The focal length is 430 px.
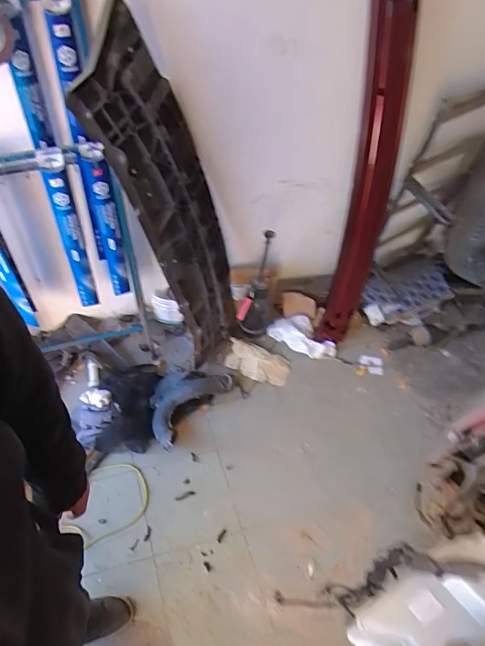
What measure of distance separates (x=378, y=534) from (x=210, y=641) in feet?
2.036

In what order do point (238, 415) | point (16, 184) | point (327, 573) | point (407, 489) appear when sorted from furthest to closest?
1. point (238, 415)
2. point (407, 489)
3. point (327, 573)
4. point (16, 184)

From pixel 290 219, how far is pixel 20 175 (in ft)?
3.312

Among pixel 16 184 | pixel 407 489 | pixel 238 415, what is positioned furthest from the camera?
pixel 238 415

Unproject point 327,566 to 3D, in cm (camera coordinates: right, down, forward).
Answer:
(26.8, 77.1, 129.1)

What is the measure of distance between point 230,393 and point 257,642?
82.3 centimetres

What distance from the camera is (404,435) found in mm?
1618

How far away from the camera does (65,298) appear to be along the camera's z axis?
1666mm

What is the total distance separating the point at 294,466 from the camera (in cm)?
152.9

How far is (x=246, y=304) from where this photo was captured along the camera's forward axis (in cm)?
168.6

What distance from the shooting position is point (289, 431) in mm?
1624

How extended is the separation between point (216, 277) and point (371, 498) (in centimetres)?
96.3

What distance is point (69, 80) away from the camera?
111.3 centimetres

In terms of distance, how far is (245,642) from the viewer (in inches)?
45.18

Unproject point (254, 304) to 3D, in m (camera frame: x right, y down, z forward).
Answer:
(0.043, -0.066, 1.744)

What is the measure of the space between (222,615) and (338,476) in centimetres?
61.2

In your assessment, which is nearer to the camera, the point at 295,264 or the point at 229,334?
the point at 229,334

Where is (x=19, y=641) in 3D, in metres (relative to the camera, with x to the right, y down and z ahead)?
(-0.146, 0.209, 0.242)

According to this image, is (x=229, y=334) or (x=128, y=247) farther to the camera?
(x=229, y=334)

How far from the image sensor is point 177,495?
4.645ft

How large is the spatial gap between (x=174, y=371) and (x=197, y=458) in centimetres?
37.6

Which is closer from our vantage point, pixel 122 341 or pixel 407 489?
pixel 407 489

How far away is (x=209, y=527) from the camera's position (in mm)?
1355
